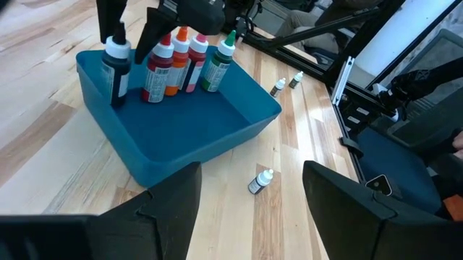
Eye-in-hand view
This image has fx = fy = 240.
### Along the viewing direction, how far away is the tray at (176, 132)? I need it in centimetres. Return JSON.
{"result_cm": 35.4}

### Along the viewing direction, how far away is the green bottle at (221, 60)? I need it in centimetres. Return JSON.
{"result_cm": 40.7}

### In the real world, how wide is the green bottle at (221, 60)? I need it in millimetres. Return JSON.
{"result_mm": 33}

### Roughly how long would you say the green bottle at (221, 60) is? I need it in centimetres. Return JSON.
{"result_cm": 11.7}

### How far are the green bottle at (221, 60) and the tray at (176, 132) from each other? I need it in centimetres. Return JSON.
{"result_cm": 15.1}

